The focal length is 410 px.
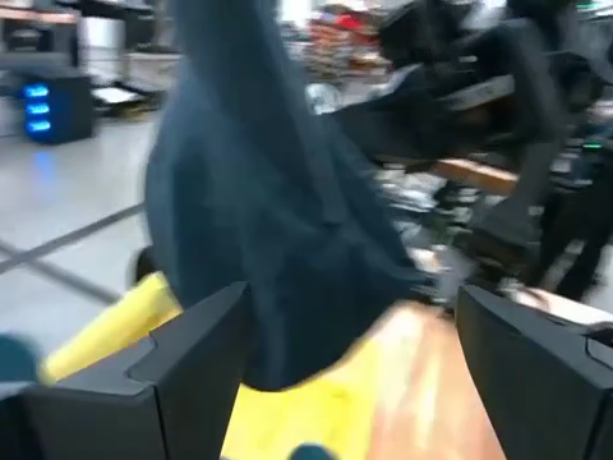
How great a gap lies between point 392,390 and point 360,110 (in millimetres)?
329

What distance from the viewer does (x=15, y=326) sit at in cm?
153.5

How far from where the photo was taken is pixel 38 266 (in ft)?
6.073

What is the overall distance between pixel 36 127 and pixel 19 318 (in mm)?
2026

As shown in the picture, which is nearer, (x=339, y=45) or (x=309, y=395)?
(x=309, y=395)

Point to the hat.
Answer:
[259, 217]

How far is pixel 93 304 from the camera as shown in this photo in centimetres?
169.7

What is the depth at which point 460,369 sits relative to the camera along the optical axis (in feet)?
1.654

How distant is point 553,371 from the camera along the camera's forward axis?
68 millimetres

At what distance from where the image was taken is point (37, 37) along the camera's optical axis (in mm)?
3137

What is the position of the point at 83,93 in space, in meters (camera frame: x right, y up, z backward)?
(-1.644, 1.005, -3.119)

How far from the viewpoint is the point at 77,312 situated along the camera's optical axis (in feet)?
5.399

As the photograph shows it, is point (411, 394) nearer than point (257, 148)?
No

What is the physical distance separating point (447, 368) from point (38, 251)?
2.014 meters

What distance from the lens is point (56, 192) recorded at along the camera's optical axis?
8.136 ft

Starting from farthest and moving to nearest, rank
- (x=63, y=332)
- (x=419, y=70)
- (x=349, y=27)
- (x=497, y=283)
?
(x=349, y=27) → (x=63, y=332) → (x=497, y=283) → (x=419, y=70)

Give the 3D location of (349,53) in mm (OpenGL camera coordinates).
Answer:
(440, 1801, -4203)

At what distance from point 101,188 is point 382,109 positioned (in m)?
2.718
